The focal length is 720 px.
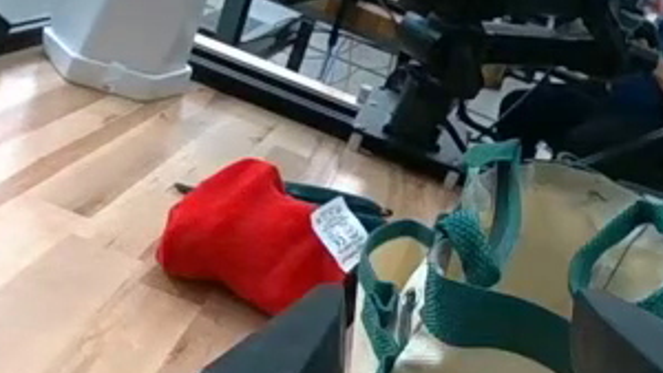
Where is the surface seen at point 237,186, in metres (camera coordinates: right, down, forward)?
(-0.055, 0.000, 0.434)

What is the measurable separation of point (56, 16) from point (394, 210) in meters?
0.35

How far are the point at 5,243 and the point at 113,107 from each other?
0.821 feet

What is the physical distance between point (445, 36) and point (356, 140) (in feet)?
0.47

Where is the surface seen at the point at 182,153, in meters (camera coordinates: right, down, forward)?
(-0.119, -0.026, 0.592)

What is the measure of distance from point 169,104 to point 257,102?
0.12 metres

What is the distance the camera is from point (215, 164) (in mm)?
596

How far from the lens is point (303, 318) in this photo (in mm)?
92

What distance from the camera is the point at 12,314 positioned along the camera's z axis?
1.169 feet

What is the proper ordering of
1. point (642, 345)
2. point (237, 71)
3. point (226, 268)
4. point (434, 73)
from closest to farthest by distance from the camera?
point (642, 345), point (226, 268), point (434, 73), point (237, 71)

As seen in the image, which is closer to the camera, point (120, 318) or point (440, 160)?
point (120, 318)

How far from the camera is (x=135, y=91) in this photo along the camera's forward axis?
66.0 centimetres

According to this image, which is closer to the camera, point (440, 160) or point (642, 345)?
point (642, 345)

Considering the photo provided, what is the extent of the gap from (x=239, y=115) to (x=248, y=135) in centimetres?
5.1

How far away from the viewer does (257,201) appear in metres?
0.42

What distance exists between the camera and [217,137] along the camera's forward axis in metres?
0.65

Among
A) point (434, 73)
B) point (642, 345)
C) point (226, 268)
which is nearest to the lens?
point (642, 345)

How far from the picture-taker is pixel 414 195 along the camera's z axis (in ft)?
2.26

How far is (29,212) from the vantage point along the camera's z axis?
44.2 cm

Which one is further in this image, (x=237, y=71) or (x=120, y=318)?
(x=237, y=71)

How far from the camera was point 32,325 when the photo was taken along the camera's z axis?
0.35m

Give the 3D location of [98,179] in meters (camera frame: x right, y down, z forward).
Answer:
(-0.159, -0.004, 0.508)
